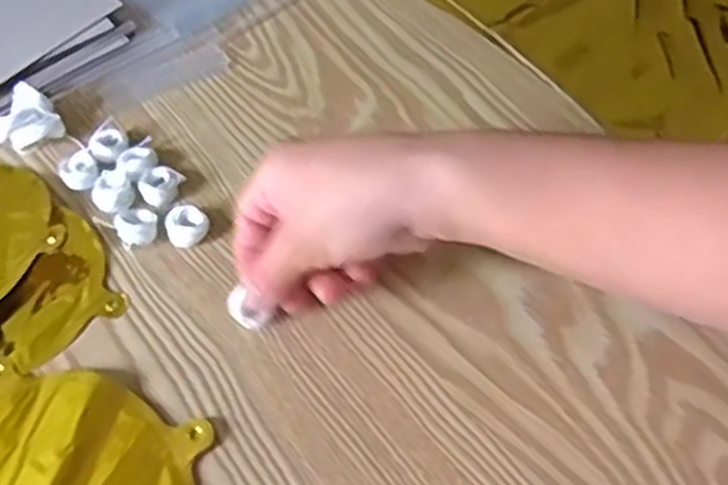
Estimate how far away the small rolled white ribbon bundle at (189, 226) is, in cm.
43.3
